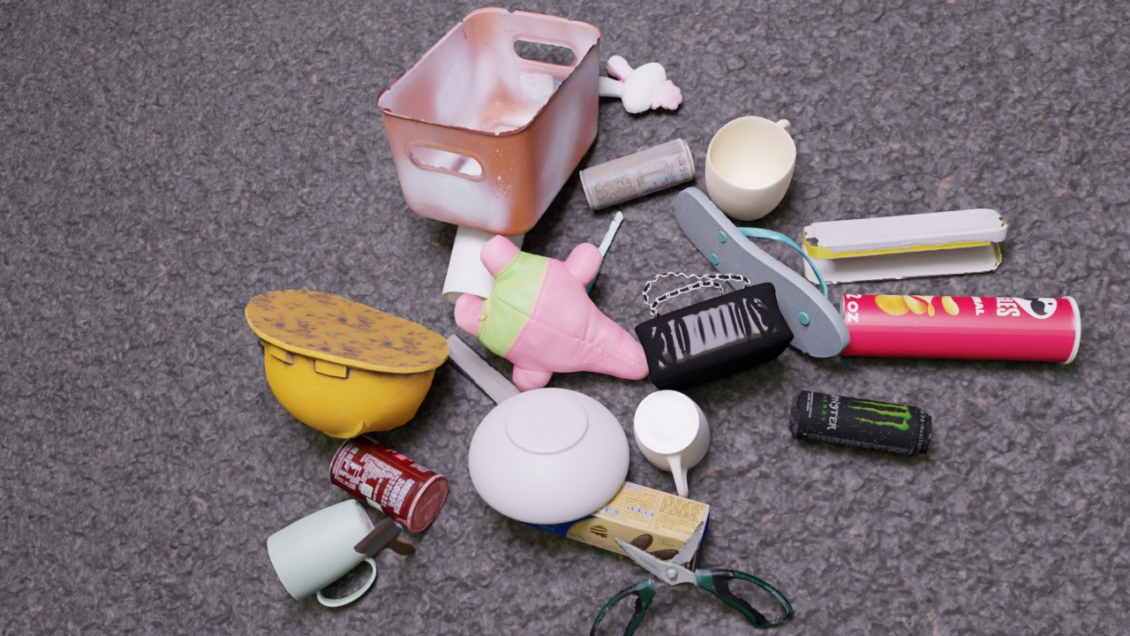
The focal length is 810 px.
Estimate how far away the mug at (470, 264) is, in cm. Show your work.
Opposite edges: (470, 228), (453, 303)
Physical size across the line of sight ≈ 9.5 cm
Size in pixels = √((470 − 453)² + (303 − 228)²) = 77 px
Depth = focal length × physical size ÷ size in pixels = 810 × 9.5 ÷ 77 = 99.9 cm
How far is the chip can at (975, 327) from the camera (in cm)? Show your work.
Opposite edges: (845, 326), (1080, 330)
Physical size across the line of sight ≈ 24.7 cm
Size in pixels = √((1080 − 845)² + (330 − 326)²) = 235 px
Depth = focal length × physical size ÷ size in pixels = 810 × 24.7 ÷ 235 = 85.1 cm
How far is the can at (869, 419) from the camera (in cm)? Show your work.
Opposite edges: (790, 413), (931, 433)
Physical size across the line of sight ≈ 14.9 cm
Size in pixels = √((931 − 790)² + (433 − 413)²) = 142 px
Depth = focal length × physical size ÷ size in pixels = 810 × 14.9 ÷ 142 = 85.0 cm
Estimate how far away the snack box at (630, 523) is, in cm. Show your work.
Opposite edges: (530, 525), (708, 506)
Physical size across the line of sight ≈ 19.4 cm
Size in pixels = √((708 − 530)² + (525 − 506)²) = 179 px
Depth = focal length × physical size ÷ size in pixels = 810 × 19.4 ÷ 179 = 87.8 cm
